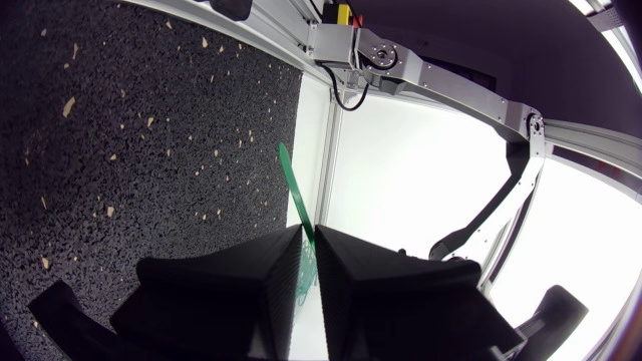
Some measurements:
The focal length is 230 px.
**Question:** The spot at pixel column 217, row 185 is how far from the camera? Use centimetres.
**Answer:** Around 19.3 centimetres.

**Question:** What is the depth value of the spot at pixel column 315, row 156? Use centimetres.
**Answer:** Estimated at 62.6 centimetres.

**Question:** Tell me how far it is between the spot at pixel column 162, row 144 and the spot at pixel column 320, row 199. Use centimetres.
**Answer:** It comes to 67.8 centimetres.

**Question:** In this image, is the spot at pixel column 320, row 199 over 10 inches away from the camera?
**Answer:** yes

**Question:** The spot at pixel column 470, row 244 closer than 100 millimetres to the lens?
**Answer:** no

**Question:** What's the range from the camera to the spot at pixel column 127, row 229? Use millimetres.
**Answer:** The spot at pixel column 127, row 229 sits about 101 millimetres away.

